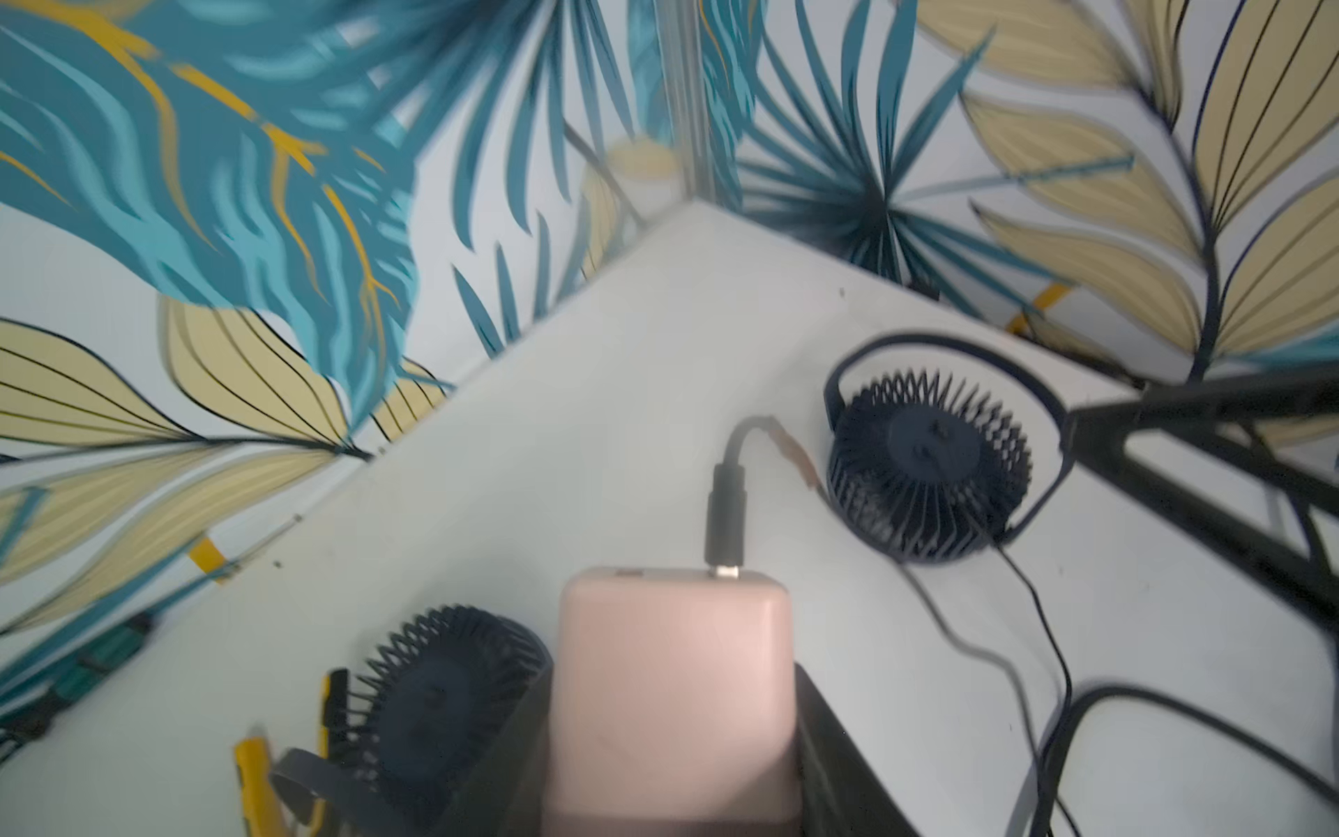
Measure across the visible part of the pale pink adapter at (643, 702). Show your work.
True span ≈ 4.0 cm
Edges: (551, 702), (795, 702)
Span in pixels = 795 − 551 = 244 px
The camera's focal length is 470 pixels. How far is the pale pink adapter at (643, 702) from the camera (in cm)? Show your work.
Distance = focal length × true span / span in pixels = 470 × 4.0 / 244 = 7.7 cm
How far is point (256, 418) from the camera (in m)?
0.422
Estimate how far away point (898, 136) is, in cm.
45.2
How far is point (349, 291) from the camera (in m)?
0.432
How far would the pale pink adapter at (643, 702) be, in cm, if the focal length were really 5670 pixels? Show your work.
Distance = focal length × true span / span in pixels = 5670 × 4.0 / 244 = 93.0 cm
